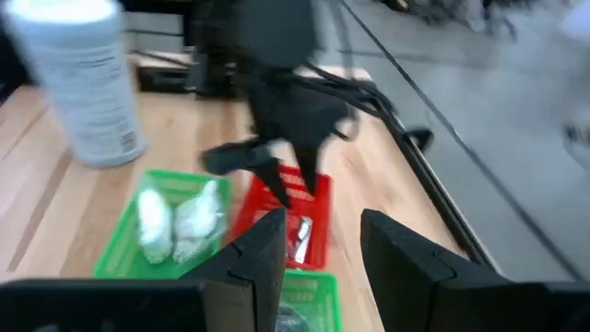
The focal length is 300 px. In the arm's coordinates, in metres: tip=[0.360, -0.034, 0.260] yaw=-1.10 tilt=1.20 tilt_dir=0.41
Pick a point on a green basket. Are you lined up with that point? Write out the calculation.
Green basket: pixel (123, 264)
Going straight down, the gripper lands: below the picture
Offset right in the picture ~ -0.165 m
Offset up in the picture ~ 0.104 m
Picture right, in the arm's axes = (cos(yaw), sin(yaw)) = (cos(-1.10), sin(-1.10)) = (0.454, -0.891)
Picture up, in the arm's axes = (-sin(yaw), cos(yaw)) = (0.891, 0.454)
Move = offset right * picture right + offset up * picture up = -0.165 * (0.454, -0.891) + 0.104 * (0.891, 0.454) = (0.018, 0.194) m
New position = tip + move = (0.360, -0.034) + (0.018, 0.194) = (0.378, 0.160) m
Length of the move = sqrt(0.018**2 + 0.194**2) = 0.195 m
Lined up (within 0.02 m)? 0.195 >= 0.02, so no
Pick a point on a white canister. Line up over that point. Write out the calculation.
White canister: pixel (64, 31)
Going straight down, the gripper lands: below the picture
Offset right in the picture ~ -0.253 m
Offset up in the picture ~ 0.264 m
Picture right, in the arm's axes = (cos(yaw), sin(yaw)) = (cos(-1.10), sin(-1.10)) = (0.454, -0.891)
Picture up, in the arm's axes = (-sin(yaw), cos(yaw)) = (0.891, 0.454)
Move = offset right * picture right + offset up * picture up = -0.253 * (0.454, -0.891) + 0.264 * (0.891, 0.454) = (0.120, 0.345) m
New position = tip + move = (0.360, -0.034) + (0.120, 0.345) = (0.480, 0.311) m
Length of the move = sqrt(0.120**2 + 0.345**2) = 0.365 m
Lined up before the move (within 0.02 m)? 0.365 >= 0.02, so no
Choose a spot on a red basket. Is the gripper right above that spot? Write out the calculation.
Red basket: pixel (310, 207)
Going straight down, the gripper lands: below the picture
Offset right in the picture ~ 0.056 m
Offset up in the picture ~ 0.233 m
Picture right, in the arm's axes = (cos(yaw), sin(yaw)) = (cos(-1.10), sin(-1.10)) = (0.454, -0.891)
Picture up, in the arm's axes = (-sin(yaw), cos(yaw)) = (0.891, 0.454)
Move = offset right * picture right + offset up * picture up = 0.056 * (0.454, -0.891) + 0.233 * (0.891, 0.454) = (0.233, 0.056) m
New position = tip + move = (0.360, -0.034) + (0.233, 0.056) = (0.593, 0.022) m
Length of the move = sqrt(0.233**2 + 0.056**2) = 0.240 m
Lined up (within 0.02 m)? 0.240 >= 0.02, so no
